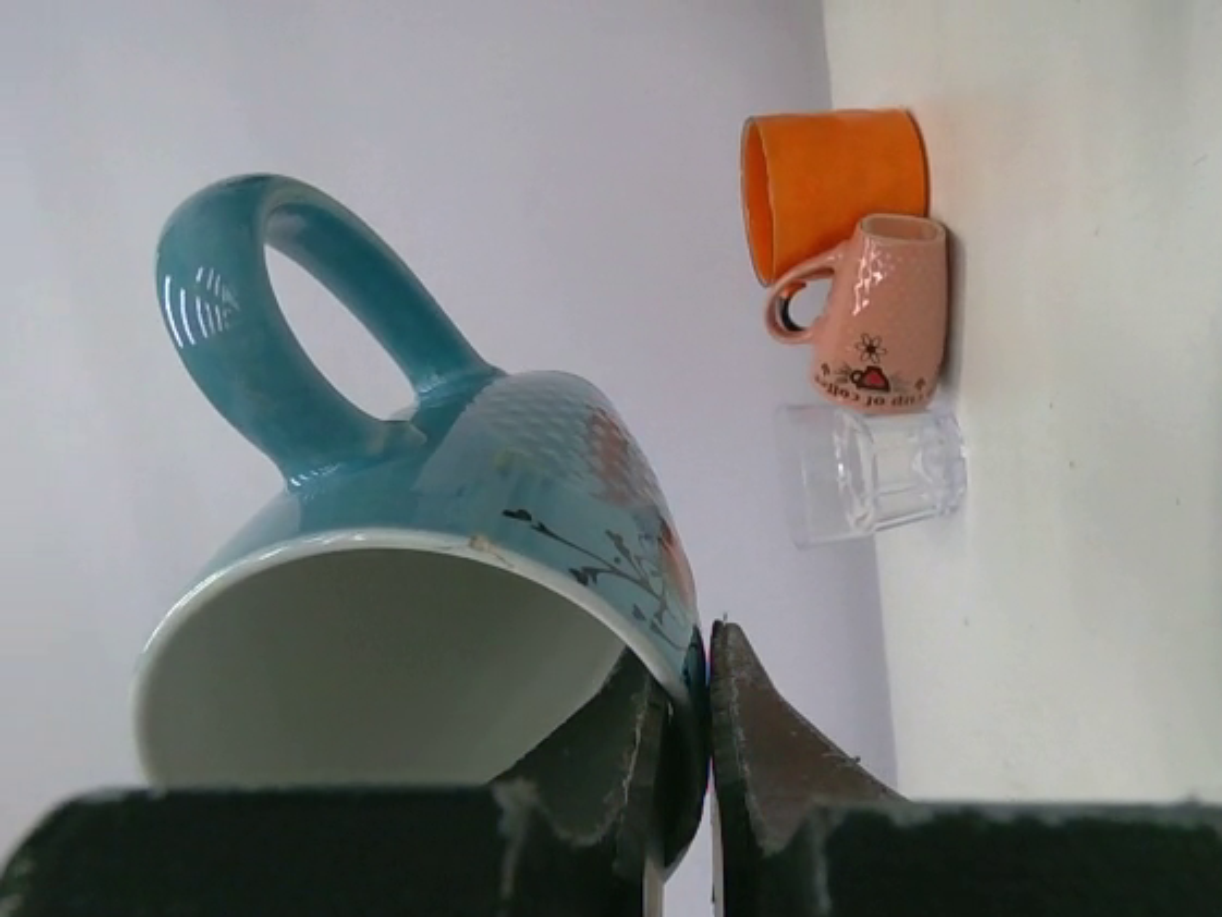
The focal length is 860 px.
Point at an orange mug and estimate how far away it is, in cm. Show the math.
Pixel: (878, 332)
Edges: (856, 229), (856, 408)
Apparent size = 408 − 229 = 179 px
Physical size ≈ 8.9 cm
Depth = focal length × physical size ÷ apparent size = 860 × 8.9 ÷ 179 = 42.8 cm
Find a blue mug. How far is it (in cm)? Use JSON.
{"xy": [332, 619], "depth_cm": 14.5}
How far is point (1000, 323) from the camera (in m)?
0.39
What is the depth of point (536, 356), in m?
0.64
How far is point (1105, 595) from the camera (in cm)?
33.5
